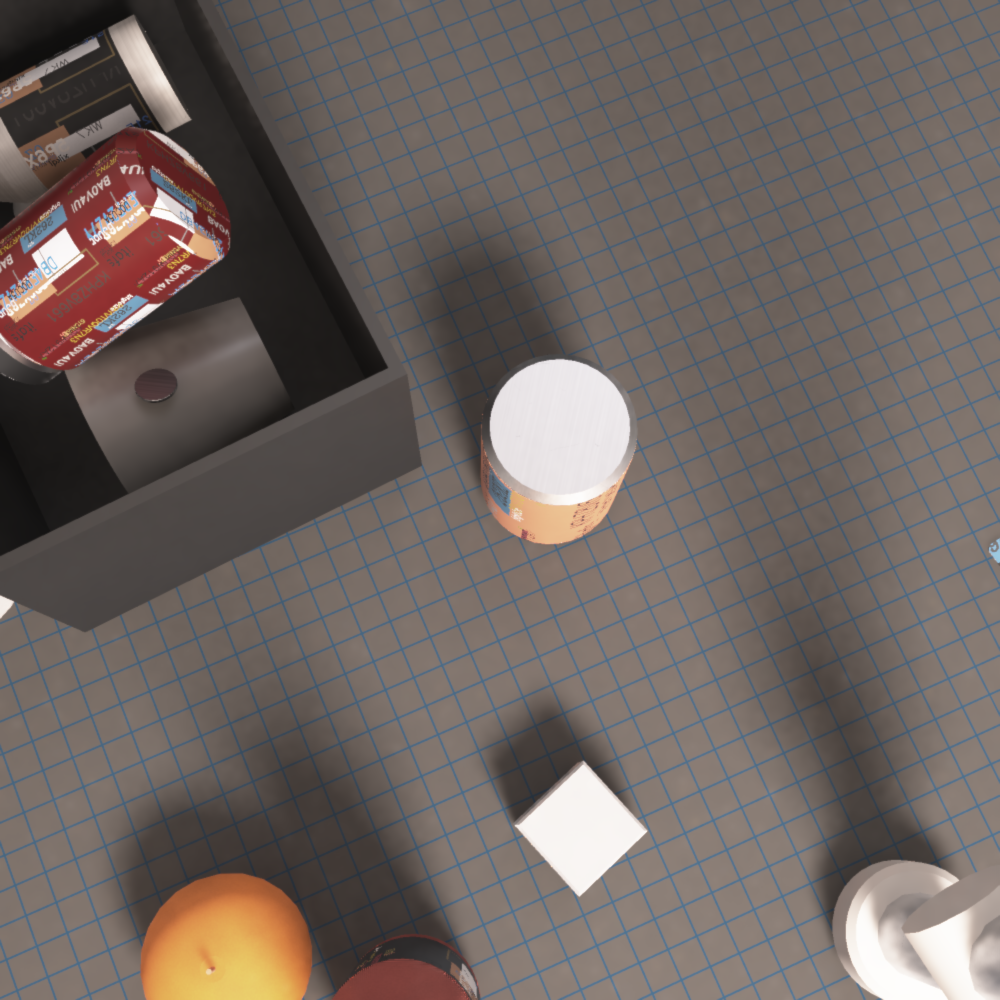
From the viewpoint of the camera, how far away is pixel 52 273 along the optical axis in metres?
0.624

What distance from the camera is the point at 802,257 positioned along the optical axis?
0.804 m

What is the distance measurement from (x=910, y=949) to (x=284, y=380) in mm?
429

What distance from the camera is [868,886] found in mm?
700

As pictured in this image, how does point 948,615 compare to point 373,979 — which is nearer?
point 373,979

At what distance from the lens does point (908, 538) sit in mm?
771

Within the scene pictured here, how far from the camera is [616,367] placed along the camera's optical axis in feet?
2.587

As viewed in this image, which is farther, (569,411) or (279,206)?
(279,206)

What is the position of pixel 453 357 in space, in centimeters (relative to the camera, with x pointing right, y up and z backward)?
(-2.6, 7.9, -78.8)

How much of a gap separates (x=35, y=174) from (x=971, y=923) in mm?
570

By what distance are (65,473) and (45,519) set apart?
0.089ft

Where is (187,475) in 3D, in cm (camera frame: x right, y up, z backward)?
(-13.2, 1.0, -59.8)

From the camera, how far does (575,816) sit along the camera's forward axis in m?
0.693

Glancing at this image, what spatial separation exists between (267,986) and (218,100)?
0.485 m

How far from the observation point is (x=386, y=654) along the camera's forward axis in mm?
753

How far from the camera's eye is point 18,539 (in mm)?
678

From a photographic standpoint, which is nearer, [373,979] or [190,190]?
[373,979]
